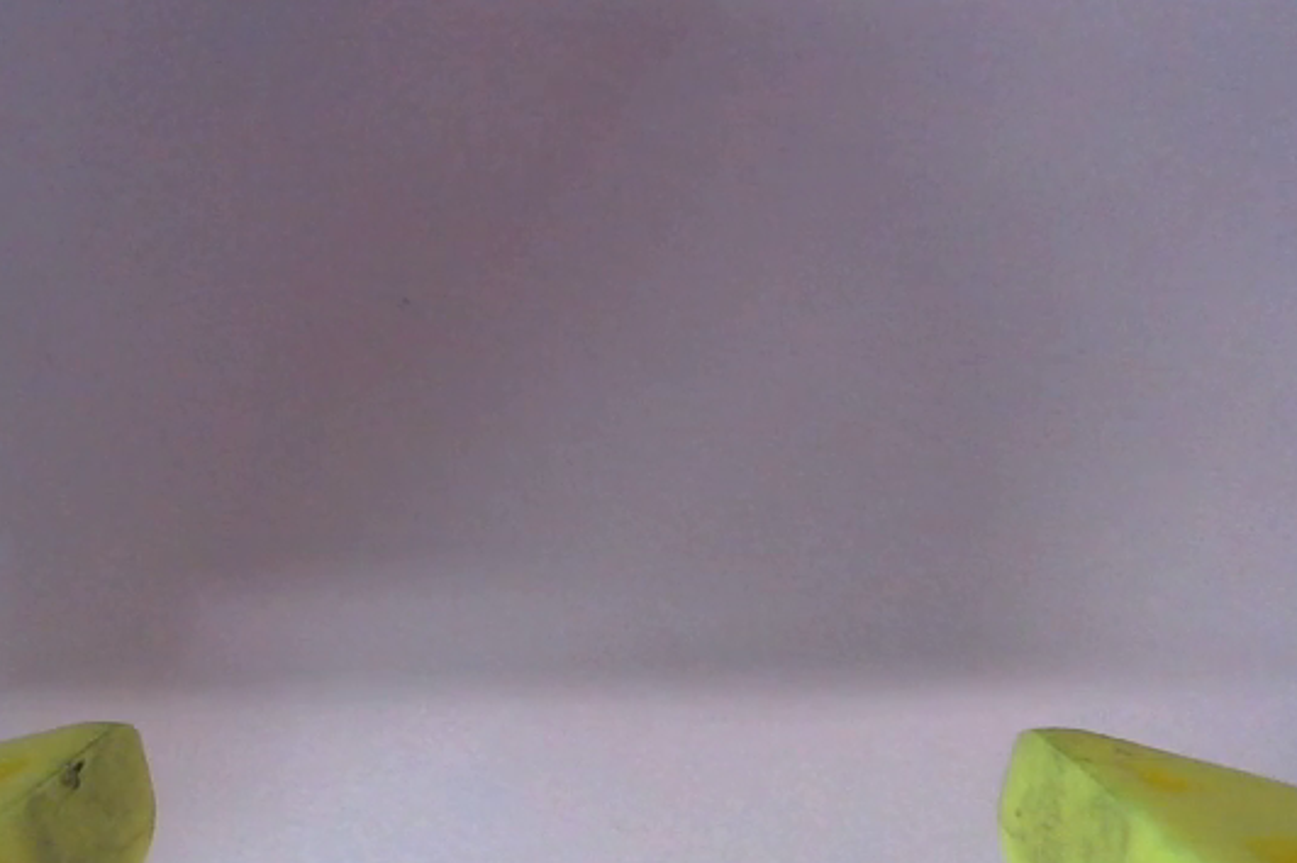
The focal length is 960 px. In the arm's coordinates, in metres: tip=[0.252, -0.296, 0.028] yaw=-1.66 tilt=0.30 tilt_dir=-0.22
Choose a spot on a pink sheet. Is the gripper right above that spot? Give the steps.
Pink sheet: pixel (564, 320)
Going straight down, the gripper lands at: (569, 643)
Offset right in the image ≈ -0.001 m
Offset up in the image ≈ 0.038 m
Image right, in the arm's axes = (cos(yaw), sin(yaw)) = (cos(-1.66), sin(-1.66)) = (-0.089, -0.996)
Image up, in the arm's axes = (-sin(yaw), cos(yaw)) = (0.996, -0.089)
Move = offset right · image right + offset up · image up = -0.001 · (-0.089, -0.996) + 0.038 · (0.996, -0.089) = (0.038, -0.002) m
New position = tip + move = (0.252, -0.296) + (0.038, -0.002) = (0.290, -0.298) m
Distance to move = √(0.038² + (-0.002)²) = 0.038 m
Lined up (within 0.02 m)? 0.038 ≥ 0.02, so no
